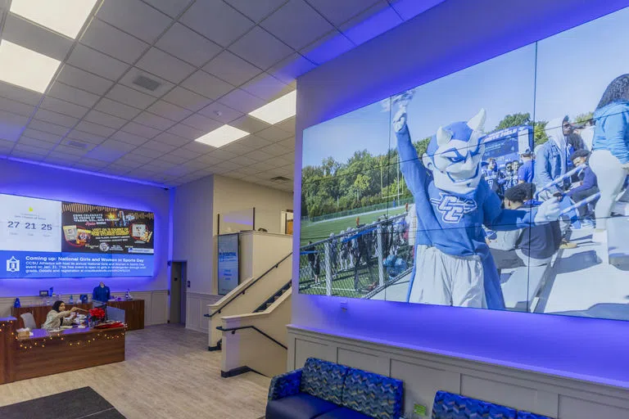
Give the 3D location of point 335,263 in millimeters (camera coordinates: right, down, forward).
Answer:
(247, 634, 4113)

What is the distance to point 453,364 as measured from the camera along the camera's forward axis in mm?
2930

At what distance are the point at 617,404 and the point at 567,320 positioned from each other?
0.53 meters

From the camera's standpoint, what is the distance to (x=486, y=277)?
9.30ft

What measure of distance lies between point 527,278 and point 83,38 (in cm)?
501

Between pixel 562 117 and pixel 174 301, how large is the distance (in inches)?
440

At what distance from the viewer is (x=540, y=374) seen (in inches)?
97.1

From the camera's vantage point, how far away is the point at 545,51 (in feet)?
8.68

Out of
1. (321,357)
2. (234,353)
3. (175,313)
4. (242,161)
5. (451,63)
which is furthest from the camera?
(175,313)

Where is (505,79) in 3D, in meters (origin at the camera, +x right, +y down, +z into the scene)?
(1.57, -1.07, 2.86)

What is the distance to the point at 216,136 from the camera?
6883 millimetres

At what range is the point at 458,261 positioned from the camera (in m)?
3.03

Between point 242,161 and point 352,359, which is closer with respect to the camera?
point 352,359

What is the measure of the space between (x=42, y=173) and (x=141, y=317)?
456 cm

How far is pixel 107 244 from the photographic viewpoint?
31.9 ft

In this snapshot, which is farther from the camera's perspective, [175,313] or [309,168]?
[175,313]

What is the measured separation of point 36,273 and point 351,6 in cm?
947

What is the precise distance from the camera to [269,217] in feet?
36.4

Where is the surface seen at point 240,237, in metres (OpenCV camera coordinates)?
(-1.87, 0.71, 8.78)

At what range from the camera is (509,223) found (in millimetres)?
2729

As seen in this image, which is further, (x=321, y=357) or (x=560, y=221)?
(x=321, y=357)

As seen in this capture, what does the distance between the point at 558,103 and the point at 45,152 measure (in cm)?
952

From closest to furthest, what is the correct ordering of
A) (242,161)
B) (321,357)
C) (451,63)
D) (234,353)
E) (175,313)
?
1. (451,63)
2. (321,357)
3. (234,353)
4. (242,161)
5. (175,313)
